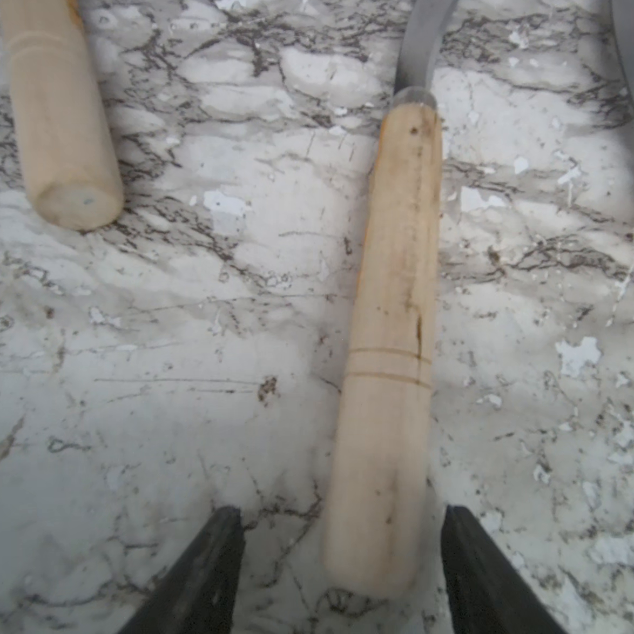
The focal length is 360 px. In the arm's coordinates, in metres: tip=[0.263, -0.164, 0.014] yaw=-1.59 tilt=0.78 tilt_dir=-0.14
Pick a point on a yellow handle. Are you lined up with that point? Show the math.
Yellow handle: pixel (379, 473)
Spot straight below the gripper: (336, 522)
Error right in the picture: about 0.009 m
Error up in the picture: about 0.012 m
Picture right, in the arm's axes = (cos(yaw), sin(yaw)) = (cos(-1.59), sin(-1.59)) = (-0.019, -1.000)
Picture up, in the arm's axes = (-sin(yaw), cos(yaw)) = (1.000, -0.019)
Move = error right * picture right + error up * picture up = 0.009 * (-0.019, -1.000) + 0.012 * (1.000, -0.019) = (0.012, -0.009) m
New position = tip + move = (0.263, -0.164) + (0.012, -0.009) = (0.275, -0.173) m
Length of the move = sqrt(0.012^2 + (-0.009)^2) = 0.015 m
Lined up (within 0.02 m)? 0.015 < 0.02, so yes
